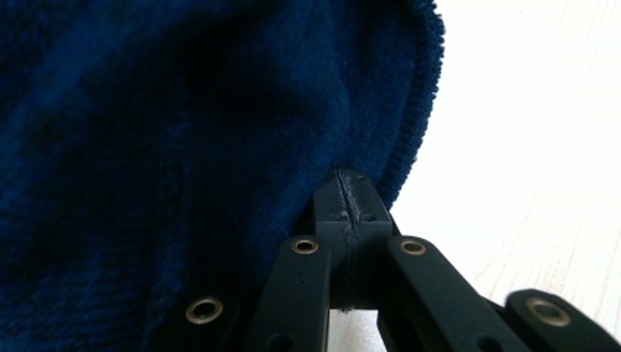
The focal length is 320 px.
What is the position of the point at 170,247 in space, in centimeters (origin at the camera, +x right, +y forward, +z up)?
(-3.8, 8.6, -1.9)

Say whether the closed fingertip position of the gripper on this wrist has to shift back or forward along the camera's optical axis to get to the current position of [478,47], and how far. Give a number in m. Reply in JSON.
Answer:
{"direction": "forward", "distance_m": 0.022}

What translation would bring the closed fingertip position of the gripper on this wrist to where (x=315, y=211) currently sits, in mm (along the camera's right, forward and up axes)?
(-8, -31, -2)

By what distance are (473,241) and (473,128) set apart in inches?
1.79

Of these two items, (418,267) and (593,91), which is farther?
(593,91)

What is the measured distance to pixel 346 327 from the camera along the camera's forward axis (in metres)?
0.101

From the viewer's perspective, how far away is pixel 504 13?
0.139m

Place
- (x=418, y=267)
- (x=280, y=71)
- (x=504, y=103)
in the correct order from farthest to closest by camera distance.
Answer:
(x=504, y=103) > (x=280, y=71) > (x=418, y=267)

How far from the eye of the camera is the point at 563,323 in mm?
53

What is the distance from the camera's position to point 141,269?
8.5 cm

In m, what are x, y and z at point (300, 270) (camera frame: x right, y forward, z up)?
(-0.002, 0.065, -0.019)

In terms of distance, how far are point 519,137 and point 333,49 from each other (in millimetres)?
87

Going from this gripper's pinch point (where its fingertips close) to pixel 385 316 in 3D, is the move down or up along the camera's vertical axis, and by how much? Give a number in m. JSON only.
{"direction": "down", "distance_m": 0.025}

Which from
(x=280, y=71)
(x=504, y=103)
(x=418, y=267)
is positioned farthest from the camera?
(x=504, y=103)

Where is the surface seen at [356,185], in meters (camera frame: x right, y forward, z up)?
(0.014, 0.094, -0.003)

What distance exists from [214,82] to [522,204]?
12.4 centimetres

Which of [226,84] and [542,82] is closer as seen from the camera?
[226,84]

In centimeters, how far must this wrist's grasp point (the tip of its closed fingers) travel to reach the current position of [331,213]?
3.2

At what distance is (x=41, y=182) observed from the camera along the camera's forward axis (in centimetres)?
7.4

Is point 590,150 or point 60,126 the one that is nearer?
point 60,126

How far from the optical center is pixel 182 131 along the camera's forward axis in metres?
0.086

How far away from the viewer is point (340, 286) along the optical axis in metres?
0.080

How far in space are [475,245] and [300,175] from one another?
0.253ft

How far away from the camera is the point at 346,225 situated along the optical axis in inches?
3.07

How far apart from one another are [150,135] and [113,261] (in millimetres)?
34

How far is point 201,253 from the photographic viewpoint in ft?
0.290

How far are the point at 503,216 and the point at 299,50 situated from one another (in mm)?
101
